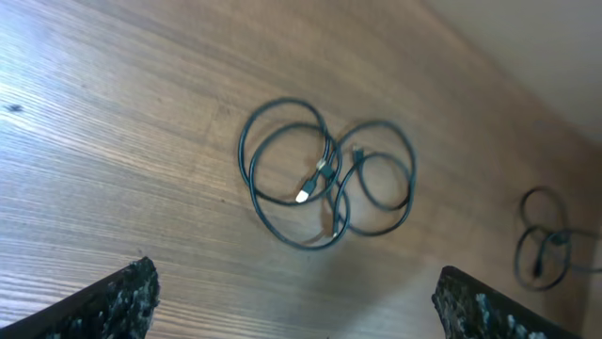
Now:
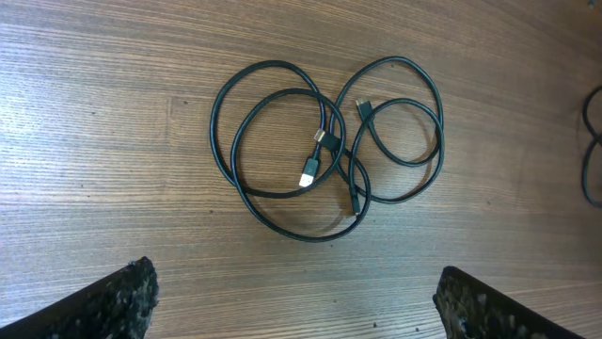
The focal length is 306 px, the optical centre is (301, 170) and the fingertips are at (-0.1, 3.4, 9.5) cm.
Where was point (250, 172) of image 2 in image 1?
[261, 179]
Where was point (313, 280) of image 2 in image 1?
[287, 282]
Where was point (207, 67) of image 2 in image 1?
[251, 90]
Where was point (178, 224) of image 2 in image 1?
[194, 203]
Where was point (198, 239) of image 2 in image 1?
[206, 220]
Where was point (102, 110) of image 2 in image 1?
[166, 100]
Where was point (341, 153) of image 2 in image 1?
[334, 183]
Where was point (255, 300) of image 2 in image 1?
[236, 287]
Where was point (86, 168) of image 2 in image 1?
[139, 138]
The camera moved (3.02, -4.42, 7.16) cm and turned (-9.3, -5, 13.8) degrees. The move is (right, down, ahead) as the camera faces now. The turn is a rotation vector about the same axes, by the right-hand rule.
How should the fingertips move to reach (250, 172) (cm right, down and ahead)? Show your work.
Same point in image 1: (261, 179)
Lens distortion: small
Corrected for the turn = (261, 179) rotated by (9.3, 5, -13.8) degrees = (285, 136)
Shift in y = 136 − 172 = -36 px
Pixels from centre = 136 − 170 = -34 px
Depth = (focal length × move down − pixels from centre × move ahead) ÷ shift = (306 × (-4.42) − (-34) × 7.16) ÷ (-36) = (-1352.52 − (-243.44)) ÷ (-36) = -1109.08 ÷ (-36) = 30.8 cm
Right of the camera = (x − centre x) × depth ÷ focal length = (250 − 301) × 30.8 ÷ 306 = -5.1 cm
Down from the camera = (y − centre y) × depth ÷ focal length = (172 − 170) × 30.8 ÷ 306 = 0.2 cm
Offset = (right, down, depth) − fingertips = (-5.1, 0.2, 30.8) − (-0.1, 3.4, 9.5) = (-5.0, -3.2, 21.3) cm
Would closing now pinch that exact spot? no
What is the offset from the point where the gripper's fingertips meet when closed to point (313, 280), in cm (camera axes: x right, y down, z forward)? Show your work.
Same point in image 1: (287, 282)
Lens distortion: small
Corrected for the turn = (287, 282) rotated by (9.3, 5, -13.8) degrees = (334, 226)
Shift in y = 226 − 280 = -54 px
Pixels from centre = 226 − 170 = 56 px
Depth = (focal length × move down − pixels from centre × move ahead) ÷ shift = (306 × (-4.42) − 56 × 7.16) ÷ (-54) = (-1352.52 − 400.96) ÷ (-54) = -1753.48 ÷ (-54) = 32.5 cm
Right of the camera = (x − centre x) × depth ÷ focal length = (313 − 301) × 32.5 ÷ 306 = 1.3 cm
Down from the camera = (y − centre y) × depth ÷ focal length = (280 − 170) × 32.5 ÷ 306 = 11.7 cm
Offset = (right, down, depth) − fingertips = (1.3, 11.7, 32.5) − (-0.1, 3.4, 9.5) = (1.4, 8.3, 23.0) cm
Would closing now pinch that exact spot? no
